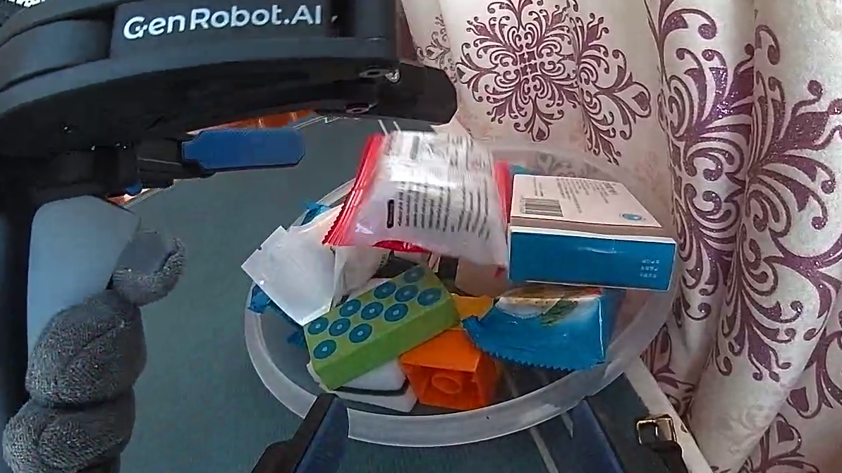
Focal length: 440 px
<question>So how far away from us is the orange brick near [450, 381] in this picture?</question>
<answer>16.9 centimetres</answer>
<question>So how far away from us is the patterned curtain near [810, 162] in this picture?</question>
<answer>7.5 centimetres</answer>
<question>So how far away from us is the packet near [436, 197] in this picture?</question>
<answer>15.2 centimetres</answer>
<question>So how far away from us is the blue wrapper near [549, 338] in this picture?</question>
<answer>14.4 centimetres</answer>
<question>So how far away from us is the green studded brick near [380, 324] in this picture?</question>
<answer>16.3 centimetres</answer>
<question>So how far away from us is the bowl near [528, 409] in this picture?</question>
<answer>13.6 centimetres</answer>
